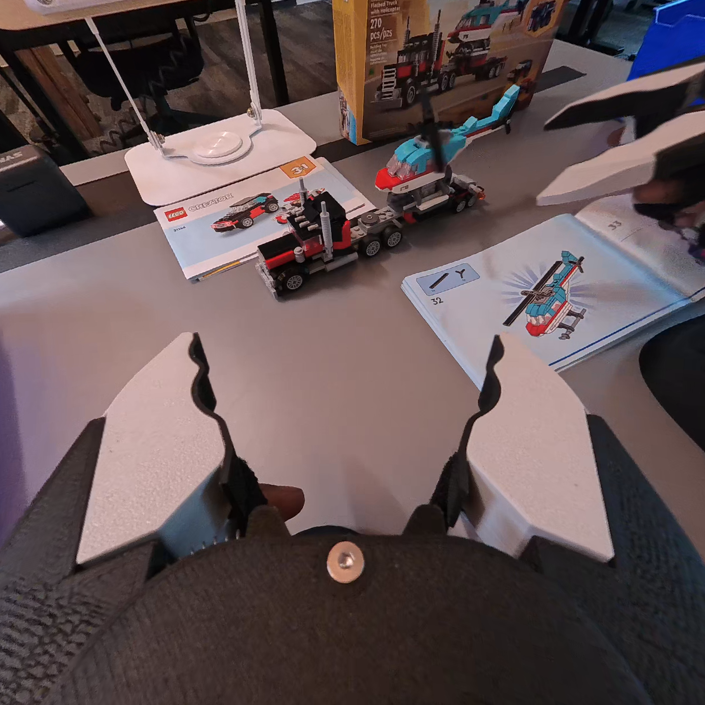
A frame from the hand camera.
[request] Please report the distance between the lens and the spot at pixel [201, 323].
[reply] Approx. 26.5 centimeters.
[request] Please compute the straight-line distance between the spot at pixel [504, 665] and the spot at pixel [201, 323].
[reply] Approx. 27.7 centimeters.
[request] How much farther from the viewer is the spot at pixel [67, 104] than the spot at pixel [363, 462]?
[reply] Approx. 157.7 centimeters.
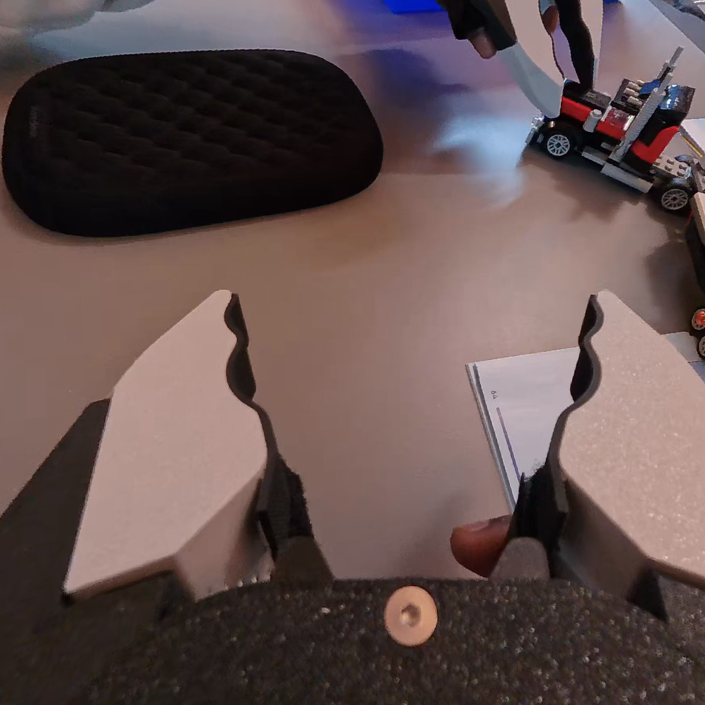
[request] Please report the distance between the lens and the spot at pixel [152, 446].
[reply] Approx. 8.2 centimeters.
[request] Please compute the straight-line distance between the spot at pixel [22, 419] and the spot at pixel [384, 548].
[reply] Approx. 14.1 centimeters.
